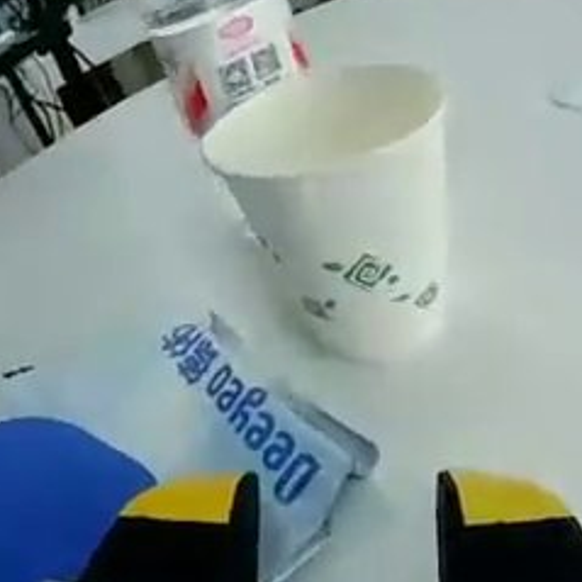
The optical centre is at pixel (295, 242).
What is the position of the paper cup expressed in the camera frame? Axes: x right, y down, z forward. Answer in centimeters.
(0.6, -1.1, 13.5)
